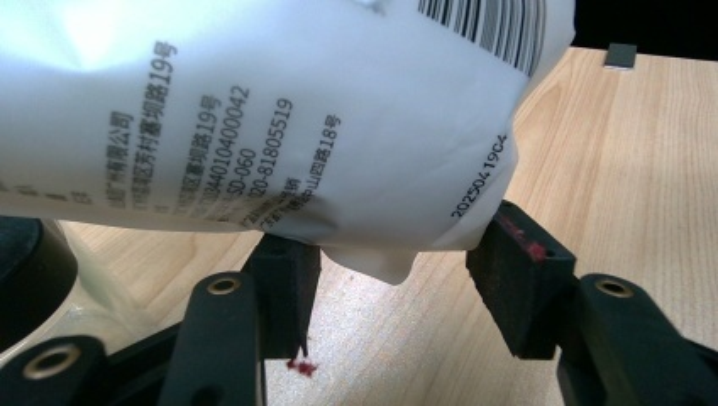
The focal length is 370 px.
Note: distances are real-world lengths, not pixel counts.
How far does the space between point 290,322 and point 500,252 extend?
4.7 cm

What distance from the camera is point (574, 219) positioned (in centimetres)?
18.1

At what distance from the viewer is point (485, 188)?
7.2 cm

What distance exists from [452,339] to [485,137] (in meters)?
0.101

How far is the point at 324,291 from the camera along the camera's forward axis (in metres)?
0.163

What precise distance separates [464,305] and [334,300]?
2.16 inches

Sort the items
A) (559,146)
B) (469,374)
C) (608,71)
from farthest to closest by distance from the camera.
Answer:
(608,71)
(559,146)
(469,374)

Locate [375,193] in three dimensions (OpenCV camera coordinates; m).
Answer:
(0.003, -0.002, 0.066)

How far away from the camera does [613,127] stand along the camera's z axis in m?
0.235

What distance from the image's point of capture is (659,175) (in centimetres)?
20.0

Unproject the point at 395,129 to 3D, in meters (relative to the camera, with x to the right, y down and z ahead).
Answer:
(0.006, -0.012, 0.061)

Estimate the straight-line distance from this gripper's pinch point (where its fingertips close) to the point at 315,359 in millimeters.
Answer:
65

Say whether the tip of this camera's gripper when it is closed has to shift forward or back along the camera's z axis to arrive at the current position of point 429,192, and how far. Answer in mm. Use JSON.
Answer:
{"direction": "back", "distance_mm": 45}

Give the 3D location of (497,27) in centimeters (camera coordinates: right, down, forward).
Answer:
(2.3, -2.9, 6.1)

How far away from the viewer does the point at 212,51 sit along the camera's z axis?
0.161ft

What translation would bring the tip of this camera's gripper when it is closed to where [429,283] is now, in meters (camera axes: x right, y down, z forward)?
(0.021, 0.028, 0.048)

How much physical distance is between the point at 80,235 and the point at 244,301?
0.195m

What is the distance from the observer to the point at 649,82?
0.274m

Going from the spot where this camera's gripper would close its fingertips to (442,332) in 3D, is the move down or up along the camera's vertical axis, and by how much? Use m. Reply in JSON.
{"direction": "down", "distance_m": 0.043}

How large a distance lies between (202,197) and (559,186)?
19.3 cm

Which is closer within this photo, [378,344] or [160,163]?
[160,163]

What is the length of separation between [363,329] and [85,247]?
0.516 feet

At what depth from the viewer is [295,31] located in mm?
52

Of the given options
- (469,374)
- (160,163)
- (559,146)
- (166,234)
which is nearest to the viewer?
(160,163)

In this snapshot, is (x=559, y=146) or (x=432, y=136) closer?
(x=432, y=136)

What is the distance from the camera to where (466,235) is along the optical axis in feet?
0.264

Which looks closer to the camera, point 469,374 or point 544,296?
point 544,296
